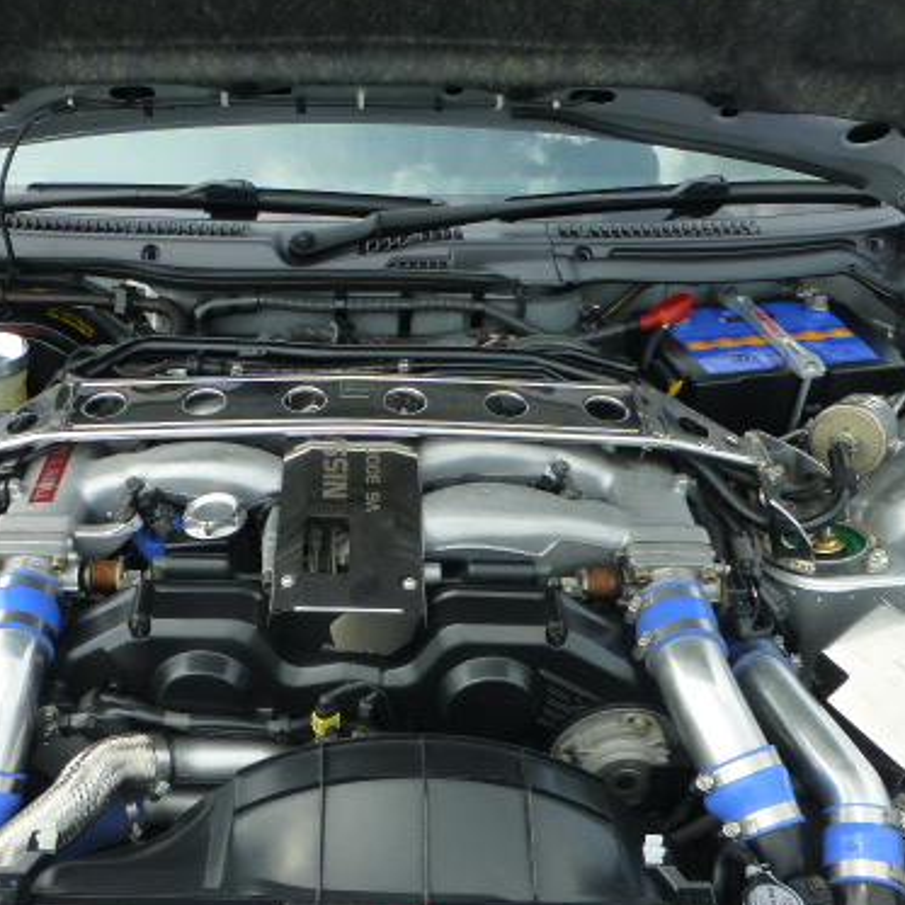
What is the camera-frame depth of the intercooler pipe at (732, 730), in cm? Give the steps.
Opposite edges: (653, 582), (791, 880)
Real span across the line of sight ≈ 28.4 cm
Span in the image = √((791 - 653)² + (880 - 582)²) = 328 px
Focal length ≈ 1120 px
Distance from the camera = focal length · real span / span in the image = 1120 · 28.4 / 328 = 97.0 cm
